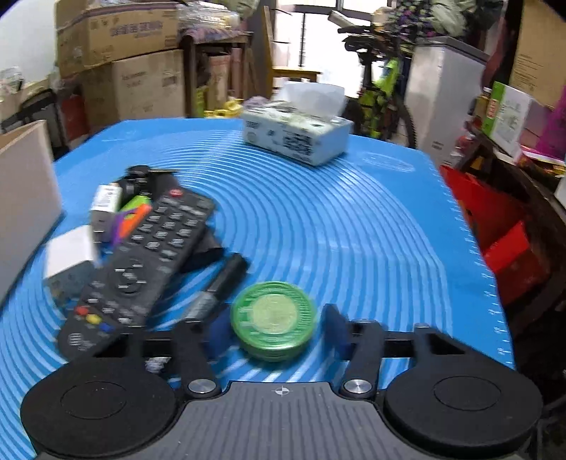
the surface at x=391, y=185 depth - 31.4cm
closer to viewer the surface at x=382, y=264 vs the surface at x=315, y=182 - The surface at x=382, y=264
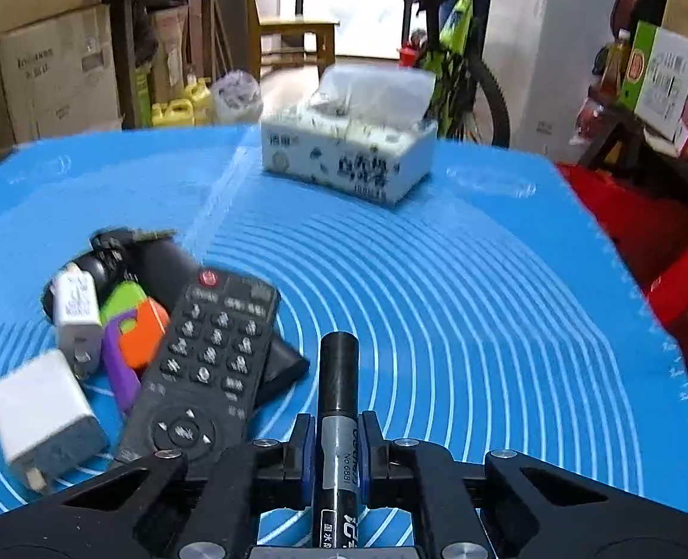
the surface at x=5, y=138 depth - 74.7cm
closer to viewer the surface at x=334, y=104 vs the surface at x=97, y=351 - The surface at x=97, y=351
